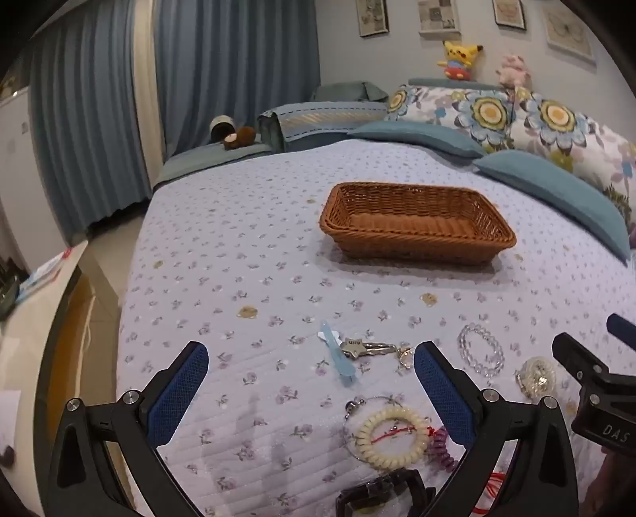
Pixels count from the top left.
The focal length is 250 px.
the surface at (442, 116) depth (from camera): 69.4cm
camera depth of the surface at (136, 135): 141.5cm
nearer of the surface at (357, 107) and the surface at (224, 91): The surface at (357, 107)
